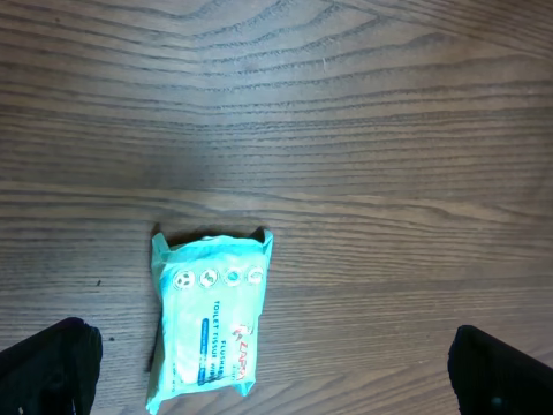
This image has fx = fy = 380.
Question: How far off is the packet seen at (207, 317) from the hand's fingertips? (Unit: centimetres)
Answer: The distance separating the packet seen at (207, 317) from the fingertips is 15 cm.

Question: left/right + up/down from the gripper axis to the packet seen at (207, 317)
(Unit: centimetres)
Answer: In the tool frame, pointing the fingers straight at the packet seen at (207, 317) calls for a shift of 4 cm left and 9 cm down.

